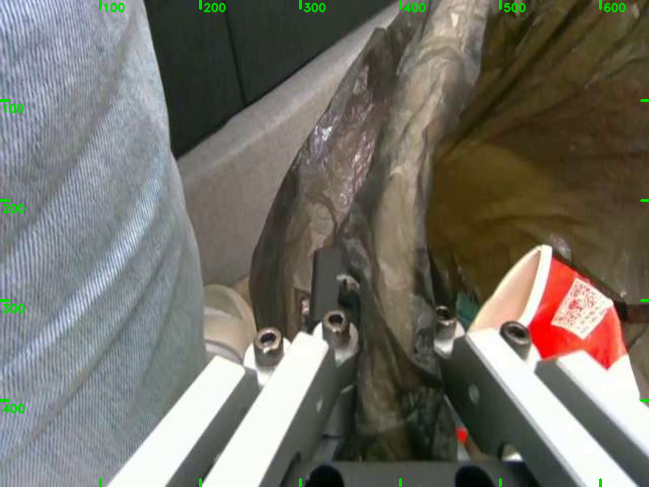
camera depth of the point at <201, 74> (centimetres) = 36
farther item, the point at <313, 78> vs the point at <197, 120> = point at <313, 78>
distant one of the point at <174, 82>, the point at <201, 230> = point at <201, 230>
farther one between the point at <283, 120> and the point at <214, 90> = point at <283, 120>
